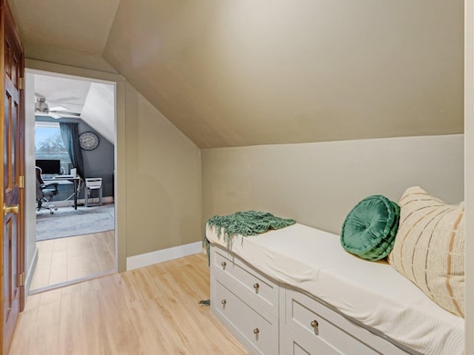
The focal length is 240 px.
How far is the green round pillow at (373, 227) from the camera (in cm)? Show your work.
Edges: (373, 194), (372, 261)
Real span ≈ 33.2 cm
Span in pixels = √((373 - 372)² + (261 - 194)²) = 67 px
Depth = focal length · real span / span in pixels = 240 · 33.2 / 67 = 118.9 cm
